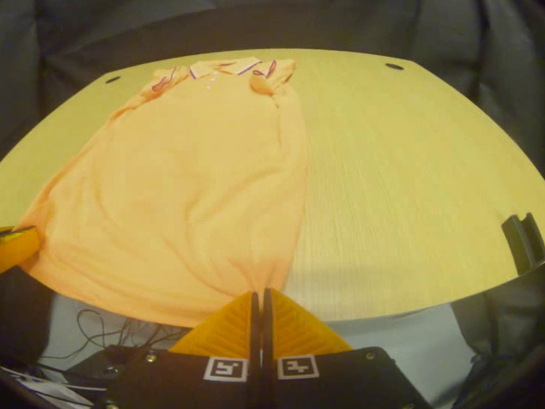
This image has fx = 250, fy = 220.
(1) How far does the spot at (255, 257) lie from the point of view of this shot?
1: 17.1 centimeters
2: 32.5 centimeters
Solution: 1
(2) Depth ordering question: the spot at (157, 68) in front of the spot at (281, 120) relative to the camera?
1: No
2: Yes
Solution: 1
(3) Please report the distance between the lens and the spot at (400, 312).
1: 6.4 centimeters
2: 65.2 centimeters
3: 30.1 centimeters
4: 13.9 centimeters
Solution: 4
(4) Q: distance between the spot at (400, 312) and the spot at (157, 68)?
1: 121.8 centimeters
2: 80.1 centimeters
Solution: 2
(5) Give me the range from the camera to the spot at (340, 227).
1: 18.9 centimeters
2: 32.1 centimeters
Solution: 1
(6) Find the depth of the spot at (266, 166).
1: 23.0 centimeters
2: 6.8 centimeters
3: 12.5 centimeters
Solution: 1
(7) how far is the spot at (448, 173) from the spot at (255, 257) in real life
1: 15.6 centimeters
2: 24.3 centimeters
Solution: 2
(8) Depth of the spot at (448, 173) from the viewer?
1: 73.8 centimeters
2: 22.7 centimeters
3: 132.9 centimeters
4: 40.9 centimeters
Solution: 2
